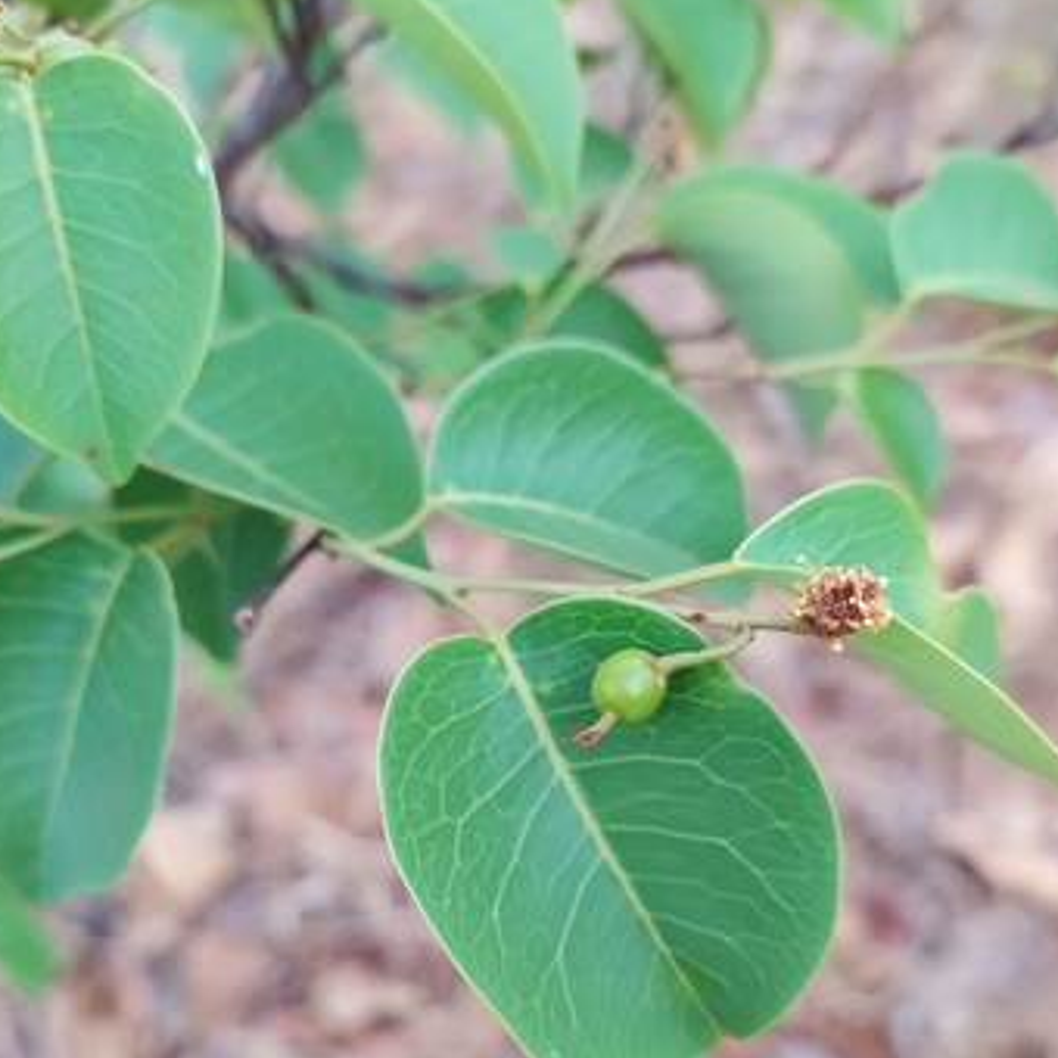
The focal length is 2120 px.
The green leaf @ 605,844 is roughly 40 mm across.
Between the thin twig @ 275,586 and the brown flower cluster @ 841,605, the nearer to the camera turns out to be the brown flower cluster.
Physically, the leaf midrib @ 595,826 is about 46 mm in length.
